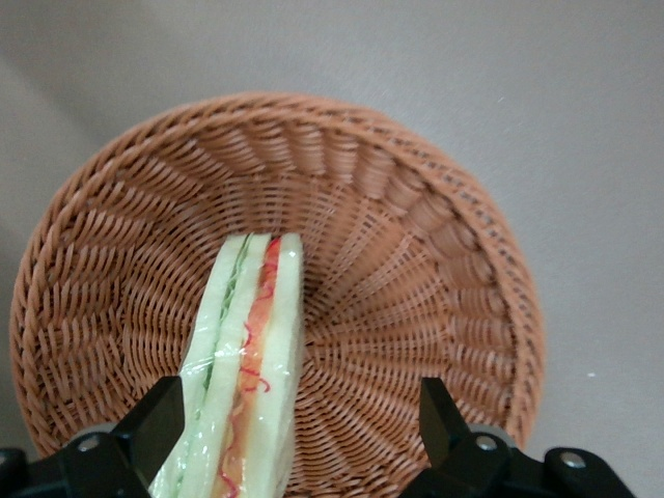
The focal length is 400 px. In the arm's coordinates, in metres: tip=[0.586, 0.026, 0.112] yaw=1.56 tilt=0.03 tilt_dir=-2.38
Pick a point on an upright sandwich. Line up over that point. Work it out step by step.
Upright sandwich: pixel (254, 354)
Where the gripper would land: (318, 315)
Error right in the picture ≈ -0.026 m
Error up in the picture ≈ 0.002 m
Picture right, in the arm's axes = (cos(yaw), sin(yaw)) = (cos(1.56), sin(1.56)) = (0.011, 1.000)
Picture up, in the arm's axes = (-sin(yaw), cos(yaw)) = (-1.000, 0.011)
Move = error right × picture right + error up × picture up = -0.026 × (0.011, 1.000) + 0.002 × (-1.000, 0.011) = (-0.002, -0.026) m
Target = tip + move = (0.586, 0.026) + (-0.002, -0.026) = (0.584, 0.000) m
Distance to move = √((-0.002)² + (-0.026)²) = 0.026 m
Lined up to begin with (within 0.02 m)? 0.026 ≥ 0.02, so no
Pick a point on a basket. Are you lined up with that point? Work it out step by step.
Basket: pixel (415, 208)
Where the gripper would land: (318, 315)
Error right in the picture ≈ 0.056 m
Error up in the picture ≈ 0.069 m
Picture right, in the arm's axes = (cos(yaw), sin(yaw)) = (cos(1.56), sin(1.56)) = (0.011, 1.000)
Picture up, in the arm's axes = (-sin(yaw), cos(yaw)) = (-1.000, 0.011)
Move = error right × picture right + error up × picture up = 0.056 × (0.011, 1.000) + 0.069 × (-1.000, 0.011) = (-0.068, 0.057) m
Target = tip + move = (0.586, 0.026) + (-0.068, 0.057) = (0.518, 0.083) m
Distance to move = √((-0.068)² + 0.057²) = 0.089 m
Lined up (within 0.02 m)? 0.089 ≥ 0.02, so no
